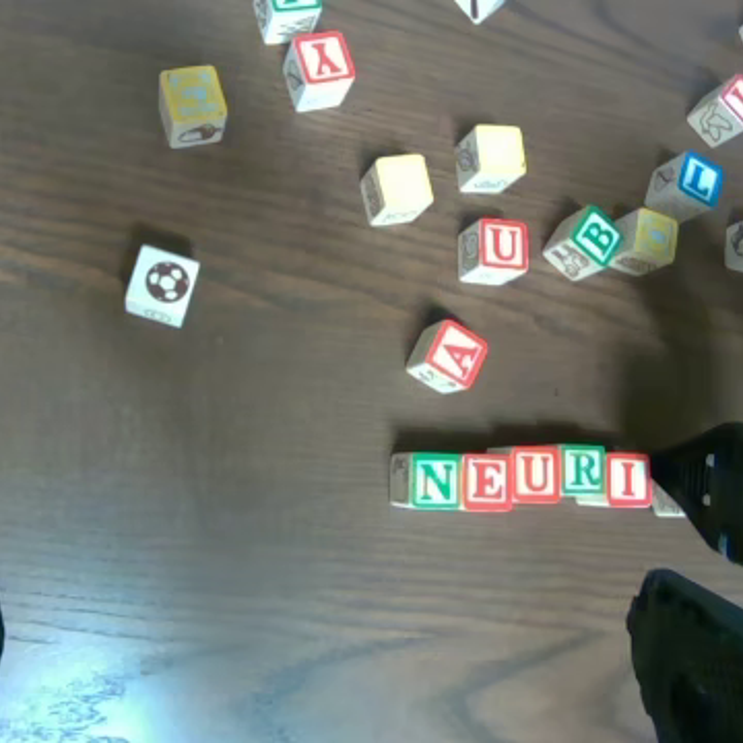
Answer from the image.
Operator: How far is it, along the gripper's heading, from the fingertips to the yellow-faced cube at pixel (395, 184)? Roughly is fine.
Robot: About 31 centimeters.
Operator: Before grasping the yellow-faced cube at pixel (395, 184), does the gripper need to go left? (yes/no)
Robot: No.
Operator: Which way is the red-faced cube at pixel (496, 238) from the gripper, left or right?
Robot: Right.
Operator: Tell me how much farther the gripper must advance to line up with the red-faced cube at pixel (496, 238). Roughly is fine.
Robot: About 31 centimeters.
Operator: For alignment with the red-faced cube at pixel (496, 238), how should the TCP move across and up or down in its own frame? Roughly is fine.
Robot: Right by 11 centimeters, down by 3 centimeters.
